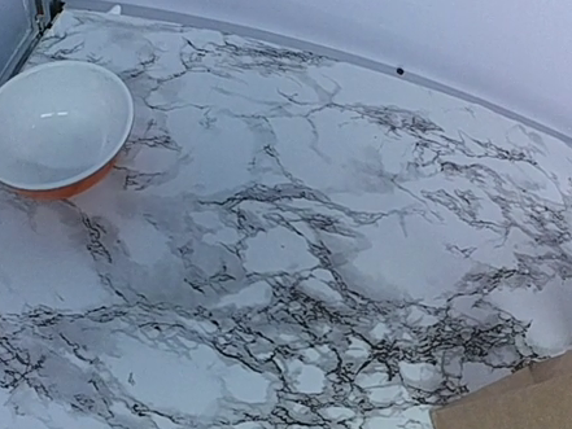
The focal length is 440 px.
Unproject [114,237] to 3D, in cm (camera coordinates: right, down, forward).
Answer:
(-12.6, 1.6, 30.5)

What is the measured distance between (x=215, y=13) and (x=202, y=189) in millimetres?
249

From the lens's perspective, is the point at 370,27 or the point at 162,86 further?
the point at 370,27

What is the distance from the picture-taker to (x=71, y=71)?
303mm

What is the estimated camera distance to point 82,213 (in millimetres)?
308

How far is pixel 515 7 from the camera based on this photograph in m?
0.410

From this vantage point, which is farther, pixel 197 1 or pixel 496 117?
pixel 496 117

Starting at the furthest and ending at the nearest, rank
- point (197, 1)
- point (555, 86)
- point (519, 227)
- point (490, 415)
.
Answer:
point (555, 86) > point (197, 1) > point (519, 227) > point (490, 415)

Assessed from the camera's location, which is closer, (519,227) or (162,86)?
(162,86)

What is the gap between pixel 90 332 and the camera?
0.268 m

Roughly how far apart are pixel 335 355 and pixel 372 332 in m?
0.036

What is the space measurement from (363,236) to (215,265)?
0.125 m

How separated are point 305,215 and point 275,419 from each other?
0.161m

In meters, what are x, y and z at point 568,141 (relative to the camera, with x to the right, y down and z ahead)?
(0.402, -0.112, 0.533)

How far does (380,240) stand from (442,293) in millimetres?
71

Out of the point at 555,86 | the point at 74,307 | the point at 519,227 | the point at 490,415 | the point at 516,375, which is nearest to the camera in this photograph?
the point at 490,415

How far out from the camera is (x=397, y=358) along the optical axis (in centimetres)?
31.2

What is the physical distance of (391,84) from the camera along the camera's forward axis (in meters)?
0.466

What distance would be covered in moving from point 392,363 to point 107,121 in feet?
0.926

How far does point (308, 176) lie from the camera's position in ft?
1.228

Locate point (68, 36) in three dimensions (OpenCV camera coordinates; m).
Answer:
(-0.225, -0.183, 0.390)

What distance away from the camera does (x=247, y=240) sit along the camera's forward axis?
1.084ft

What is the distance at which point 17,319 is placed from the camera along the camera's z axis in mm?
258
